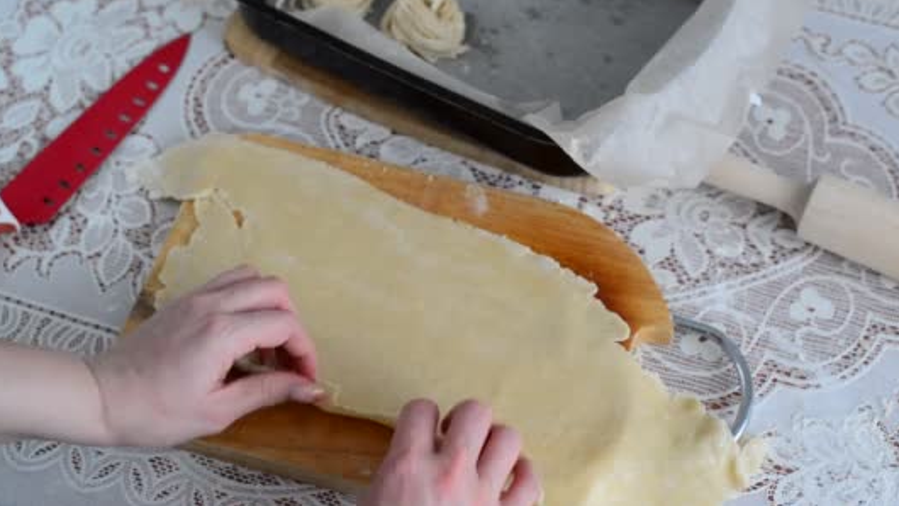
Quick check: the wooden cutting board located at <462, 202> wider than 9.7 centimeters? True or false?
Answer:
true
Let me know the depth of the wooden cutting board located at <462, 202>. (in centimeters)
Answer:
It's 105.2 centimeters away.
